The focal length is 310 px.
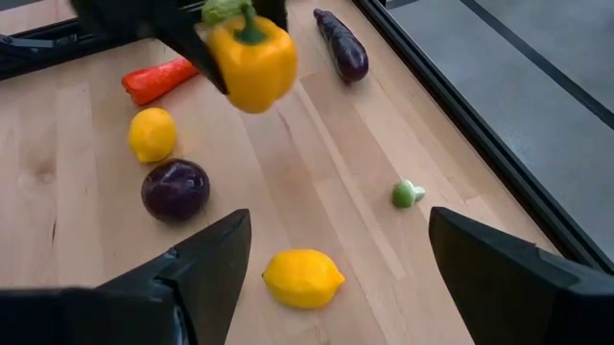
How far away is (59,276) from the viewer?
32.1cm

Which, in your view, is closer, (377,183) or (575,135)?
(377,183)

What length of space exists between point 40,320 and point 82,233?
38.0 cm

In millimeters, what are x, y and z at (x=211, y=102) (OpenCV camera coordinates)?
(-132, -99, 432)

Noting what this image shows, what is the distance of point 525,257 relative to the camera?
0.226 ft

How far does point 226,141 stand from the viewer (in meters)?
0.40

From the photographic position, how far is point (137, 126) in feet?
1.21

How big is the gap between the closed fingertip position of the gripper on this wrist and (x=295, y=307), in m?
0.20

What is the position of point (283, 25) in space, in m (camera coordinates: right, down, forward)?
(-0.021, -0.132, 0.278)

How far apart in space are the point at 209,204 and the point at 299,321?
15.9 centimetres

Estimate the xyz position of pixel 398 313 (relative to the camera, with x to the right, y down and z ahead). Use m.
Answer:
(0.085, 0.131, 0.287)

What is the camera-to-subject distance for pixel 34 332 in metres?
0.04

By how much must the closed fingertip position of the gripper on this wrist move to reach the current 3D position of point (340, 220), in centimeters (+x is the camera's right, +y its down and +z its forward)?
(2.5, 3.3, 22.5)

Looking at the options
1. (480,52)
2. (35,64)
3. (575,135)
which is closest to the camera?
(35,64)

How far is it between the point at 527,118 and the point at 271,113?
1562 millimetres

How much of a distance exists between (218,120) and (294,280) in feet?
0.80

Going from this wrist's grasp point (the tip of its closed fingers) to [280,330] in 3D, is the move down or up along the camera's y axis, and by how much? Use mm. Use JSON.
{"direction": "down", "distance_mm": 127}

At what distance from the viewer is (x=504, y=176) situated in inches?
13.46

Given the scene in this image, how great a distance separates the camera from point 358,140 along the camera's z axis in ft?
1.26

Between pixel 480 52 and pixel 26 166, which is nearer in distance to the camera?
pixel 26 166

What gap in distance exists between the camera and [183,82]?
1.488 ft

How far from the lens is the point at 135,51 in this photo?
49.6cm

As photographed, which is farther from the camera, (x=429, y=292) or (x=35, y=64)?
(x=35, y=64)

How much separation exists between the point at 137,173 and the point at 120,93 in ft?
0.50

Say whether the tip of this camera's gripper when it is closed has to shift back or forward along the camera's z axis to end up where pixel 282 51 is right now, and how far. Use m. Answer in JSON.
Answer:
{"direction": "forward", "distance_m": 0.148}

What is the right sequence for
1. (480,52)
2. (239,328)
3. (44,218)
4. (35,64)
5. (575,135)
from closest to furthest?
1. (239,328)
2. (44,218)
3. (35,64)
4. (575,135)
5. (480,52)

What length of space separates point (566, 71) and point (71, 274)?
85.60 inches
